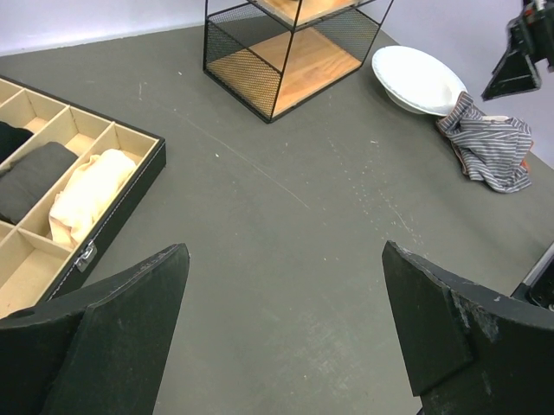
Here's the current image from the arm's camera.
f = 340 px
(1) Which half of the photo should I crop off to keep the beige cloth at 93,186, left or right?
Solution: right
(2) Placing a thin print of this photo face up on a lightbox and looking down, which side would the striped cloth at 491,146 appear on: right or left?
Solution: right
